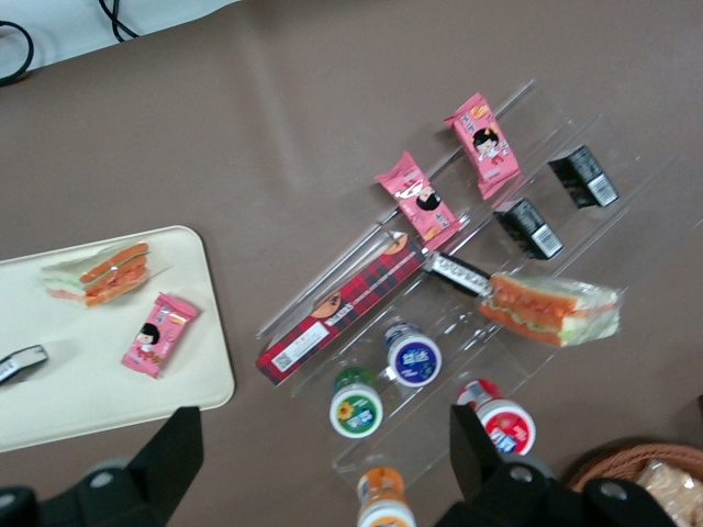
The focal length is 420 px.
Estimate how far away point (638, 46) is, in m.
0.601
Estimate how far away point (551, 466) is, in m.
0.639
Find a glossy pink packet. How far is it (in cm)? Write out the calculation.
Pixel: (477, 129)
Endpoints: (462, 104), (503, 184)
Span in the image = sqrt((503 - 462)^2 + (184 - 104)^2) = 90 px
Actual span ≈ 11.6 cm
Distance = focal length * actual span / span in the image = 420 * 11.6 / 90 = 54.1 cm
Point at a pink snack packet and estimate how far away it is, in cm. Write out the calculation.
Pixel: (157, 337)
Endpoints: (139, 371), (180, 300)
Span in the image = sqrt((180 - 139)^2 + (371 - 300)^2) = 82 px
Actual span ≈ 11.4 cm
Distance = focal length * actual span / span in the image = 420 * 11.4 / 82 = 58.4 cm
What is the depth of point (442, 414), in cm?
61.7
